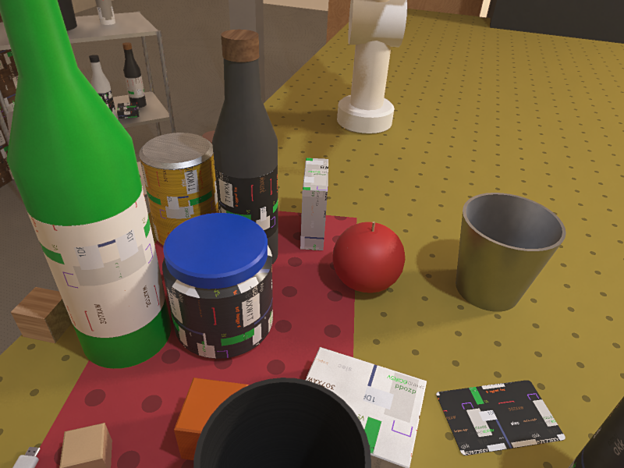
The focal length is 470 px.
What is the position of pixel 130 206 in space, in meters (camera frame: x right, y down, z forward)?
(-0.125, -0.019, 0.322)

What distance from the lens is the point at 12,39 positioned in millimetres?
255

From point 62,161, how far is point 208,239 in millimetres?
129

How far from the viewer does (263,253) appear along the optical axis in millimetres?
371

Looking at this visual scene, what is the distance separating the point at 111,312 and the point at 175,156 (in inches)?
6.81

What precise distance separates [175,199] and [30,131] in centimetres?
20.0

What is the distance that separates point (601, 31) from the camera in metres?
1.275

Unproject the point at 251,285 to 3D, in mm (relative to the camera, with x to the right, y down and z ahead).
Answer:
(-47, 40, 367)

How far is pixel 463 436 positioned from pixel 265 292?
19.0cm

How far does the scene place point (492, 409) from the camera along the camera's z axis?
37.9cm

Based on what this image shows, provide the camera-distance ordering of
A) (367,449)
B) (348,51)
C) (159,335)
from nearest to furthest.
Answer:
1. (367,449)
2. (159,335)
3. (348,51)

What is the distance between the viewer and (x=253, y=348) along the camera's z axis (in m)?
0.417

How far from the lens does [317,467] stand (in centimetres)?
29.3

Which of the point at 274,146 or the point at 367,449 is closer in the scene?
the point at 367,449

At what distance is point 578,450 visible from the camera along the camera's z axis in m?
0.355

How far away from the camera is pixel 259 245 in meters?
0.376

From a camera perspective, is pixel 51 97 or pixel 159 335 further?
pixel 159 335

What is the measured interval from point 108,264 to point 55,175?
75 mm

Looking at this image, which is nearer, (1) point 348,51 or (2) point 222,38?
(2) point 222,38

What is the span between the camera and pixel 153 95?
1.916 meters

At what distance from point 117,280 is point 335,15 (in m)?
1.794

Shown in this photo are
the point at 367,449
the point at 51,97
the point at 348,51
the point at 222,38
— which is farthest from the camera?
the point at 348,51

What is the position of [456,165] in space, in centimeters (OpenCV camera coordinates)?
(21.5, -10.1, 69.7)
